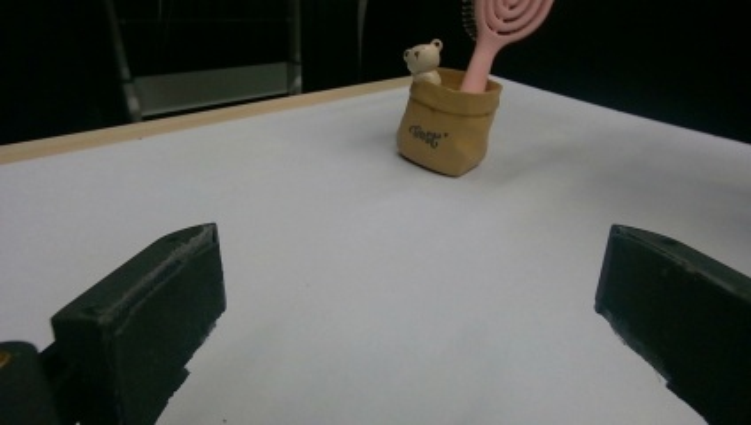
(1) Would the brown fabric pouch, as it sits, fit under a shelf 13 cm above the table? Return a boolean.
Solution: true
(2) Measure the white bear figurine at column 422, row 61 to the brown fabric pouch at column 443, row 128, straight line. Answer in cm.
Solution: ~5.8 cm
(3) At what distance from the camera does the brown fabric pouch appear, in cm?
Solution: ~32.3 cm
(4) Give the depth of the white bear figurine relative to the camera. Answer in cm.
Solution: ~31.6 cm
